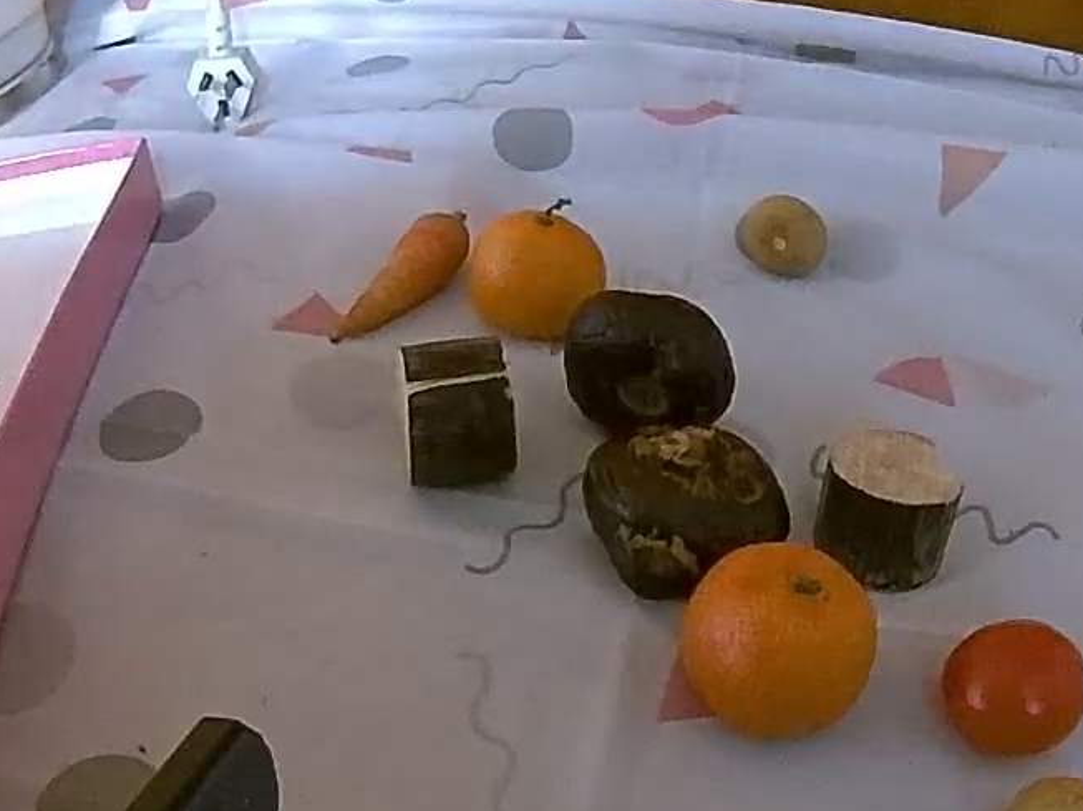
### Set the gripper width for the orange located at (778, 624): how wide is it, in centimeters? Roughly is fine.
4 cm

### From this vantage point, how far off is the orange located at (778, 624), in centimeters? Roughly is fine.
19 cm

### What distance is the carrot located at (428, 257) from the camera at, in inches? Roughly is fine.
12 in

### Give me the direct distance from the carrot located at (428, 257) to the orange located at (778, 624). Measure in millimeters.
177 mm

